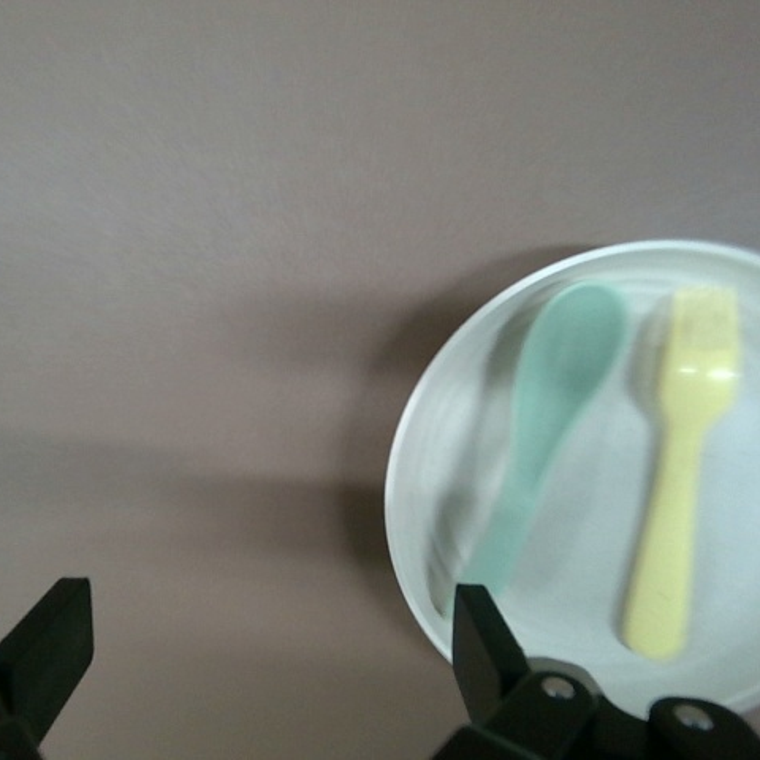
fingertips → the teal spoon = 156 millimetres.
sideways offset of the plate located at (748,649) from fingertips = 200 millimetres to the right.
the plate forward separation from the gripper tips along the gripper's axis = 96 millimetres.
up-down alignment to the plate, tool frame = 61 millimetres down.
